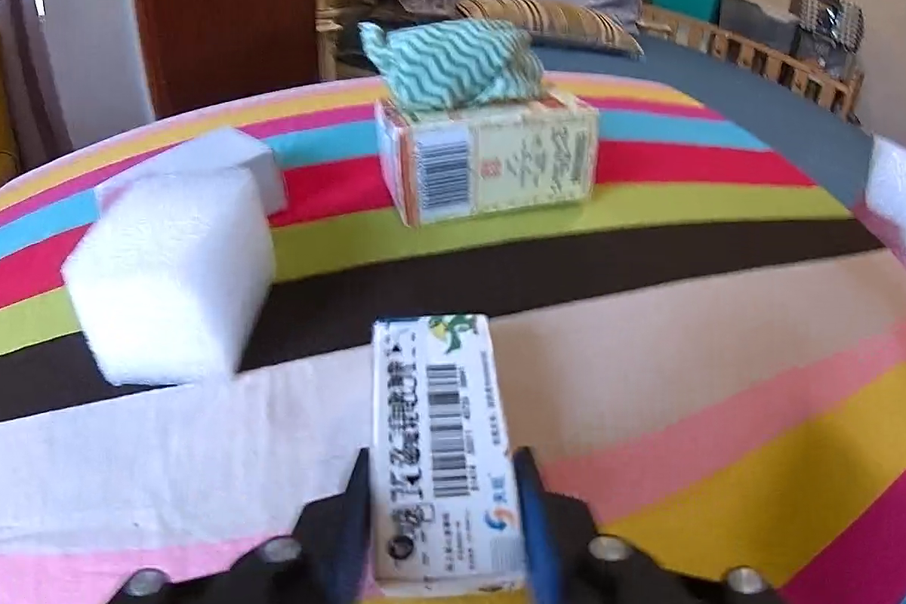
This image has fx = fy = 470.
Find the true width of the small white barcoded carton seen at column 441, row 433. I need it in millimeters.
Something like 32 mm.

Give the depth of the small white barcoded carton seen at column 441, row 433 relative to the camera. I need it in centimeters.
I'd estimate 11.2 cm.

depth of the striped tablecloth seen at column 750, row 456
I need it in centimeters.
Its depth is about 13.3 cm.

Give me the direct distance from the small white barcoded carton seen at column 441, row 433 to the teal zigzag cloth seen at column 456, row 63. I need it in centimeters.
About 14.8 cm.

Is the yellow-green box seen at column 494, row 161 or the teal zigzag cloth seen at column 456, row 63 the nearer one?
The teal zigzag cloth sits closer.

